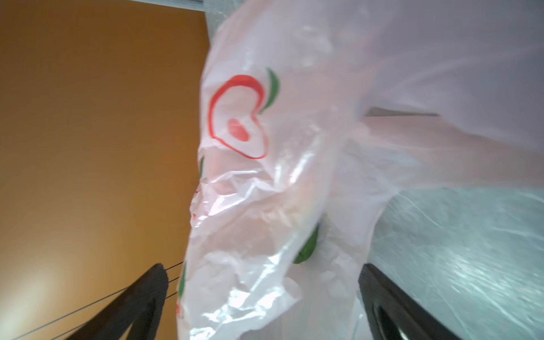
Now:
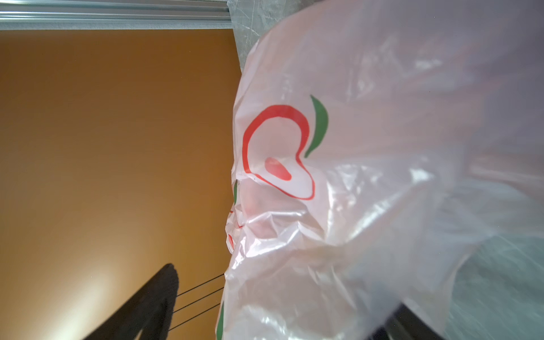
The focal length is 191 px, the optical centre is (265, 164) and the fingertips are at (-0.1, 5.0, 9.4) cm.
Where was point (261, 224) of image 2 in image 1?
[223, 184]
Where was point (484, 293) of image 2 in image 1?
[395, 244]
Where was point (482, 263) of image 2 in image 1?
[394, 220]
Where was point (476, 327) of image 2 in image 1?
[390, 272]
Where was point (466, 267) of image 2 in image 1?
[384, 224]
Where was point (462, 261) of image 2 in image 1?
[378, 216]
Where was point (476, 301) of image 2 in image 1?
[390, 251]
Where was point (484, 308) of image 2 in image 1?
[394, 255]
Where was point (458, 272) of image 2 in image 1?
[377, 227]
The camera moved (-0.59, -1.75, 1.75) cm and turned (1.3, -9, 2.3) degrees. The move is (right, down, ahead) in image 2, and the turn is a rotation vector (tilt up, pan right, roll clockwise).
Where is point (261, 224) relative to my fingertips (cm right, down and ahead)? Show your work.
In image 1: (223, 184)
Lens distortion: small, but non-square pixels can throw off triangulation
Estimated depth ≈ 11.4 cm
Right of the camera ≈ -0.2 cm
Down from the camera ≈ 3.3 cm
Offset = (right, down, depth) − fingertips = (-0.2, 3.3, 11.4) − (-0.1, 5.0, 9.4) = (-0.1, -1.7, 2.0) cm
Is that point where the fingertips would close? no
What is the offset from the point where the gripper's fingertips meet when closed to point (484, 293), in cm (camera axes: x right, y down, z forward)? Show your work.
In image 1: (395, 244)
Lens distortion: small
With the camera's turn undone = (395, 244) rotated by (-1.3, 9, -2.3) degrees = (450, 254)
Parallax in y = 254 − 293 = -39 px
Pixels from centre = 254 − 164 = 90 px
Depth = (focal length × move down − pixels from centre × move ahead) ÷ parallax = (191 × (-1.75) − 90 × 1.75) ÷ (-39) = (-334.25 − 157.5) ÷ (-39) = -491.75 ÷ (-39) = 12.6 cm
Right of the camera ≈ 14.5 cm
Down from the camera ≈ 8.0 cm
Offset = (right, down, depth) − fingertips = (14.5, 8.0, 12.6) − (-0.1, 5.0, 9.4) = (14.6, 3.0, 3.2) cm
Is that point where the fingertips would close? no
